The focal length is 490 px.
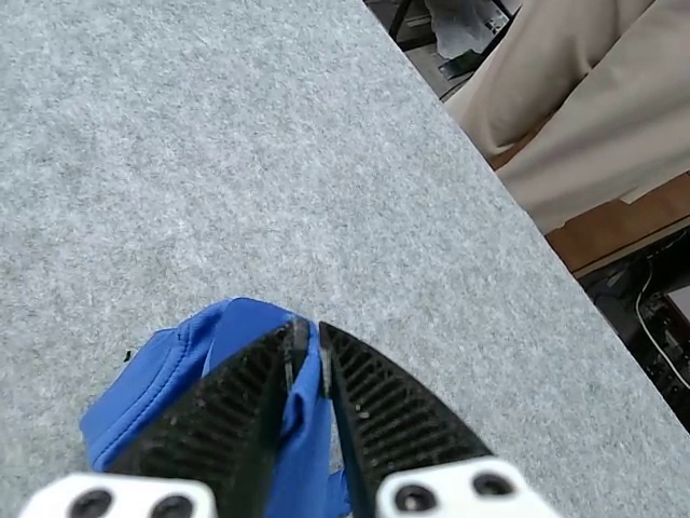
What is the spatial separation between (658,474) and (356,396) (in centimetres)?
41.9

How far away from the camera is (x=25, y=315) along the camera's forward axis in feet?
1.017

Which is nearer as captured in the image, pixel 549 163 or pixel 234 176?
pixel 234 176

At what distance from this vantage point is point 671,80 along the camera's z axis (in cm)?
62.7

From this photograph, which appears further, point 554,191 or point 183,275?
point 554,191

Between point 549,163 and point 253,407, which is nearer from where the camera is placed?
point 253,407

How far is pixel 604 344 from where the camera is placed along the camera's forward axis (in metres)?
0.441

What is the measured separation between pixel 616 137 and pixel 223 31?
57.3 centimetres

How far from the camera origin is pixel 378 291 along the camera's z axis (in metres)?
0.395

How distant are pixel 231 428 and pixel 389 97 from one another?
1.519 ft

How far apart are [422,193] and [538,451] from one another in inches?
9.22

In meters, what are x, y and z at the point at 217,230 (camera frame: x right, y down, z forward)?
(-0.088, -0.017, 0.377)

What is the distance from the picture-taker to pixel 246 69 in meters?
0.463

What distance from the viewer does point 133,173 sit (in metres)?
0.377

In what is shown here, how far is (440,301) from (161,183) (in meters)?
0.243

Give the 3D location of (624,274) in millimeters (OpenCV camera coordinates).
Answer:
(865, 67, 1450)

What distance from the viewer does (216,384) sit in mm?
106

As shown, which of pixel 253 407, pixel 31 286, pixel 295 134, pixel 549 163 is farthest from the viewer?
pixel 549 163

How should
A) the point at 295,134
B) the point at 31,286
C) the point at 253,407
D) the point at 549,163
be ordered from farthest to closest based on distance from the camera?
the point at 549,163 → the point at 295,134 → the point at 31,286 → the point at 253,407

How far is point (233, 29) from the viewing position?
19.00 inches

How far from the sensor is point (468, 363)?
389mm

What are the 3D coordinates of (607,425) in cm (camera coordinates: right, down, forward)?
(22.6, 14.2, 40.2)

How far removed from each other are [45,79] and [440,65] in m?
1.483
